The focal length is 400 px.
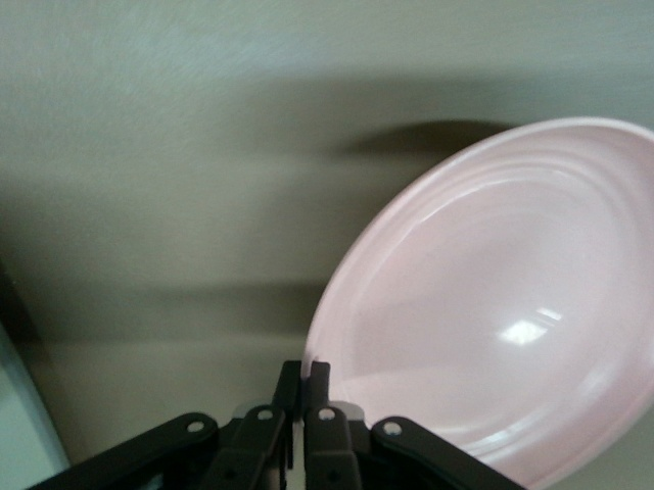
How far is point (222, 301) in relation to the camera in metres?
0.203

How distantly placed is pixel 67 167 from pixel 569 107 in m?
0.223

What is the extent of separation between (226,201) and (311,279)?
56mm

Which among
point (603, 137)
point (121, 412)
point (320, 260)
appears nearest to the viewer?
point (603, 137)

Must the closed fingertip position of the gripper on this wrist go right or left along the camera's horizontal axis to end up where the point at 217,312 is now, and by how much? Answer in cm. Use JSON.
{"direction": "left", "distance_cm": 4.8}

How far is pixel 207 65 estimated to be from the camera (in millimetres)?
161

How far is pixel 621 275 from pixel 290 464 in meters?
0.176

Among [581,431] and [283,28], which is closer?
[283,28]

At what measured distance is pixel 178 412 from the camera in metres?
0.231

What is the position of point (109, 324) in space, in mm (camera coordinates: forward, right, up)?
(207, -116, -39)

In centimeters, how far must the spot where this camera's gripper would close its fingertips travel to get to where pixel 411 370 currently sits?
6.1

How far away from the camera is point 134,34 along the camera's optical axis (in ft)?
0.512

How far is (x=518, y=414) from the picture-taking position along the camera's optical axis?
214 mm

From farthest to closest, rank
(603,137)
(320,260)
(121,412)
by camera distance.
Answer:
(121,412)
(320,260)
(603,137)

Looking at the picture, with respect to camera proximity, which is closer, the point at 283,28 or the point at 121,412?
the point at 283,28

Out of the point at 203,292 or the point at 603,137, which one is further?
the point at 203,292

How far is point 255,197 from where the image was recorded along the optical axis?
18.3 centimetres

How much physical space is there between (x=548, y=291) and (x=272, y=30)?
173 millimetres

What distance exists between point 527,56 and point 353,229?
103mm

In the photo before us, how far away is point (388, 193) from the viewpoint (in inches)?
7.22

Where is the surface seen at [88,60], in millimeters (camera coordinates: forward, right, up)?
(159, -98, 77)

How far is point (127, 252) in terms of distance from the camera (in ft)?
0.630

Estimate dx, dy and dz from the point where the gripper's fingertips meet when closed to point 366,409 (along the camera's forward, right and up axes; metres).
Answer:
(0.030, 0.028, -0.017)

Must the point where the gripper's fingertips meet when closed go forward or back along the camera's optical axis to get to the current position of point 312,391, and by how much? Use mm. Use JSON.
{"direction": "back", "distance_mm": 28}

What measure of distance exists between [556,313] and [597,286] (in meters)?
0.023

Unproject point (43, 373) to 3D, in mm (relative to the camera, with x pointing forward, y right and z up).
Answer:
(219, -160, -69)

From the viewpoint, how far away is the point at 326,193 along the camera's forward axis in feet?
0.598
